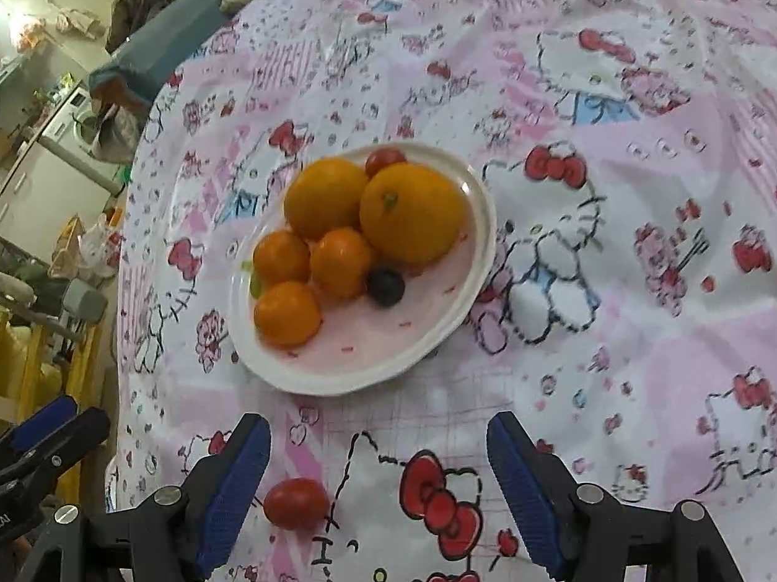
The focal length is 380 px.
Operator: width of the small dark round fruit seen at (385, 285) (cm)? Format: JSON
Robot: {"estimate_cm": 2.3}
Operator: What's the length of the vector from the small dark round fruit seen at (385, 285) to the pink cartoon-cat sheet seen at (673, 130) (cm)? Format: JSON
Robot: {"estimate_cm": 22.4}
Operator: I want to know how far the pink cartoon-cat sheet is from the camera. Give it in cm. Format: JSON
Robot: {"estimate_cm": 17.0}
